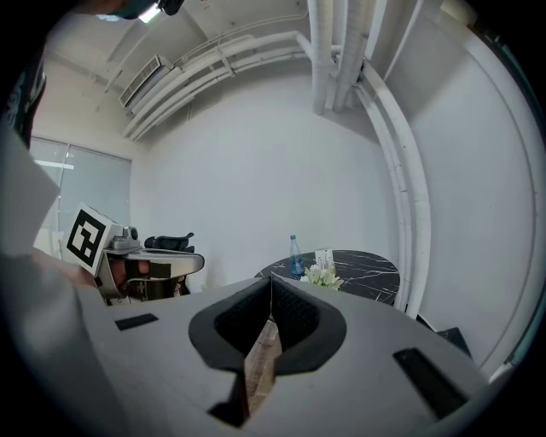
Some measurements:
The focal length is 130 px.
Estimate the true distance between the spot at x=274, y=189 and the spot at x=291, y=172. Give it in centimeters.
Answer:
21.0 cm.
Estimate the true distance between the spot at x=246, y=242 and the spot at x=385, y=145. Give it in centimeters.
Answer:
133.3 cm.
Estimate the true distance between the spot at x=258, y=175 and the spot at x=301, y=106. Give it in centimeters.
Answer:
83.8 cm.
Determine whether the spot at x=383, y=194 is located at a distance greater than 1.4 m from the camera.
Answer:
No.
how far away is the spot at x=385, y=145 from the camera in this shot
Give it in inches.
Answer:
24.5 in.
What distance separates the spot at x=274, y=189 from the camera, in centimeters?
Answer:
111.0 cm.
